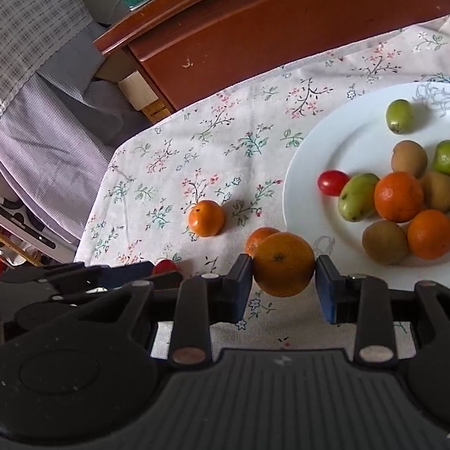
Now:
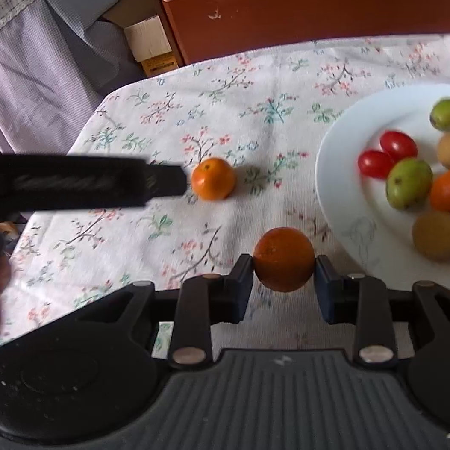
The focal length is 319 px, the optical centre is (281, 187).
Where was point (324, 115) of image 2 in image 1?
[294, 139]
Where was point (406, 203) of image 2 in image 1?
[353, 216]
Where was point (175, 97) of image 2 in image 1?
[172, 143]
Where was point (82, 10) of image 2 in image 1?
[75, 75]
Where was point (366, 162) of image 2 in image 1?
[324, 182]
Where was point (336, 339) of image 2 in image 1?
[309, 338]
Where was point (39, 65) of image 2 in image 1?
[49, 132]
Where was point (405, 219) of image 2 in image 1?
[358, 231]
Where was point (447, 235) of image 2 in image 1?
[390, 241]
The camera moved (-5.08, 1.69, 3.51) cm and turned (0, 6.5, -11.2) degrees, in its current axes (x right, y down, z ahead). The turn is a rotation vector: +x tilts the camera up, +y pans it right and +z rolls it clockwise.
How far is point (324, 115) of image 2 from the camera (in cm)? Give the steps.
In image 1: (294, 139)
Lens distortion: small
Without the rotation = (294, 139) rotated by (0, -6.5, 11.2) degrees = (267, 139)
Disparity in x = 267 - 324 = -57 px
Pixels from centre = 267 - 281 = -14 px
Depth = (focal length * move right - pixels from centre * move ahead) / disparity = (319 * (-5.08) - (-14) * 3.51) / (-57) = (-1620.52 - (-49.14)) / (-57) = -1571.38 / (-57) = 27.6 cm
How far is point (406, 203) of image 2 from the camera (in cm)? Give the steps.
In image 1: (353, 216)
Lens distortion: too large to triangulate
Depth by eye ≈ 17.6 cm
